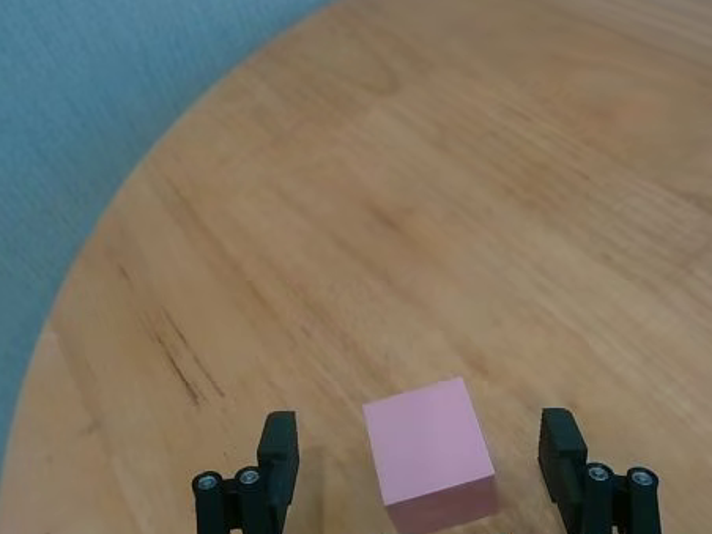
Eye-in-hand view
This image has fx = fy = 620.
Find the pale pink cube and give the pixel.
(430, 456)

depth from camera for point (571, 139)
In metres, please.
0.271

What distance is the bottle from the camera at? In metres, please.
not in the image

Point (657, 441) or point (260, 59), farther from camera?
point (260, 59)

